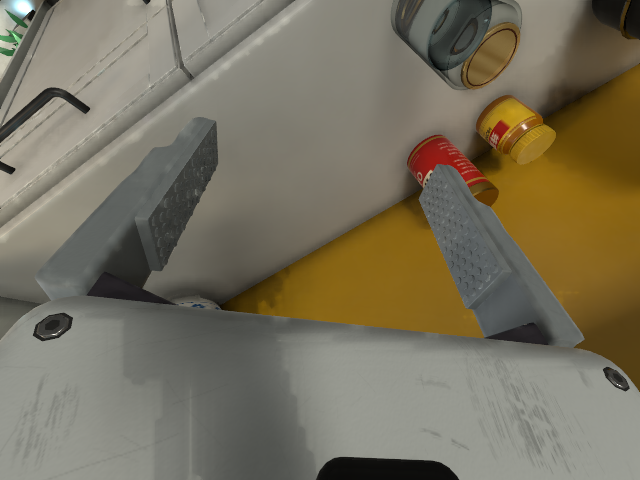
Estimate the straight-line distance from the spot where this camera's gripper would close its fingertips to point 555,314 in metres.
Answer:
0.105

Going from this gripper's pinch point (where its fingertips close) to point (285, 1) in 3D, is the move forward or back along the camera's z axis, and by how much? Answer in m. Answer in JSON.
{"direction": "forward", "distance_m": 0.138}

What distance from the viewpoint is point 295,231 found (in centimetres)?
54.2

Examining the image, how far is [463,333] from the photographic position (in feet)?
1.462

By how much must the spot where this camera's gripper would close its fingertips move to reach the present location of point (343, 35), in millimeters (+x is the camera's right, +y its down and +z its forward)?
(21, -176, 159)

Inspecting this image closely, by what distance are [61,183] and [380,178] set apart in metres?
0.442

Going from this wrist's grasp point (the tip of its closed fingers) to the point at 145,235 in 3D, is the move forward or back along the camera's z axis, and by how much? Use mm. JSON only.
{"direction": "back", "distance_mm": 61}

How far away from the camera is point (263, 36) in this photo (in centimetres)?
27.7

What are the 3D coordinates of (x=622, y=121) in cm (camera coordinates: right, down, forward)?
(49.8, -19.5, 47.3)

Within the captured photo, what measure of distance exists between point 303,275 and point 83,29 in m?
0.646

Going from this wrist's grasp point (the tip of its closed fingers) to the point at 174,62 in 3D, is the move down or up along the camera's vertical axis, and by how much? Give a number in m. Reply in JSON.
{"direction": "up", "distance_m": 0.145}

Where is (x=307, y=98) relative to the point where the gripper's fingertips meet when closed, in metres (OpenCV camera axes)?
(-0.019, -0.131, 0.200)

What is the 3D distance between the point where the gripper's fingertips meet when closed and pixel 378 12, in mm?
255

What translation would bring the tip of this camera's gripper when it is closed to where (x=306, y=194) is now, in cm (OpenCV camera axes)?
(-2.6, -3.7, 33.1)

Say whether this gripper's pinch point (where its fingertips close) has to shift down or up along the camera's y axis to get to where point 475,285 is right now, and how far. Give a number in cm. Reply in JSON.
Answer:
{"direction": "down", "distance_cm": 5.4}

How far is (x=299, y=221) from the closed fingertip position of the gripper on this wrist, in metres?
0.383

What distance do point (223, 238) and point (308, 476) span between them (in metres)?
0.482

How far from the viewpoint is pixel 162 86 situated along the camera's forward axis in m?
0.300

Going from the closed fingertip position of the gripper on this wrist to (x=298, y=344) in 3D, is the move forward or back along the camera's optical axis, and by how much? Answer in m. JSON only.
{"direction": "back", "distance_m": 0.096}

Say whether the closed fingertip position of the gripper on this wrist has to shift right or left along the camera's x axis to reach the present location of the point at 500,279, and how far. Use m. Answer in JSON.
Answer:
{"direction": "right", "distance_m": 0.055}
